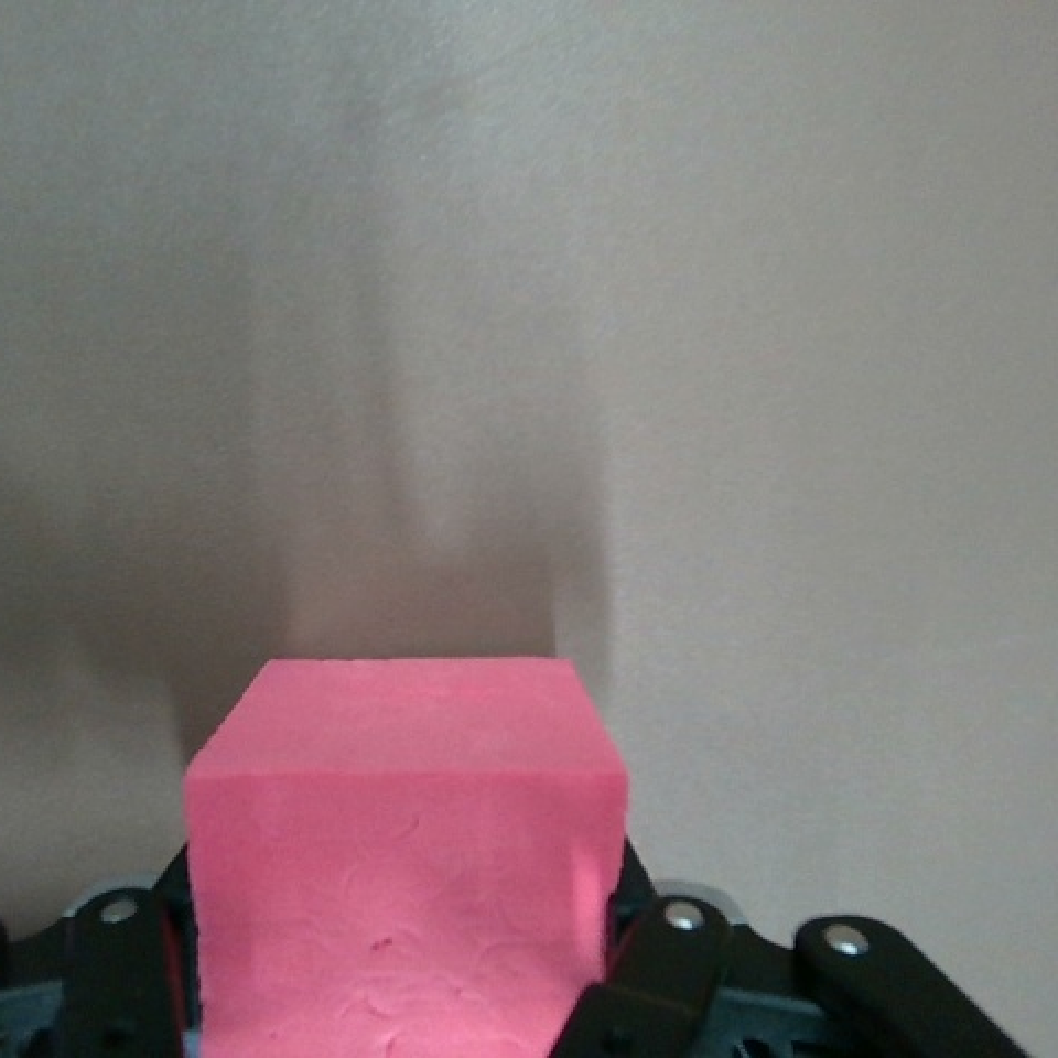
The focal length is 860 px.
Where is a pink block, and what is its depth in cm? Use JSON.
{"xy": [406, 825], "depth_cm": 10.9}
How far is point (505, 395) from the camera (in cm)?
16.9
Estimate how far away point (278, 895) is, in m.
0.109
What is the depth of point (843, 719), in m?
0.190
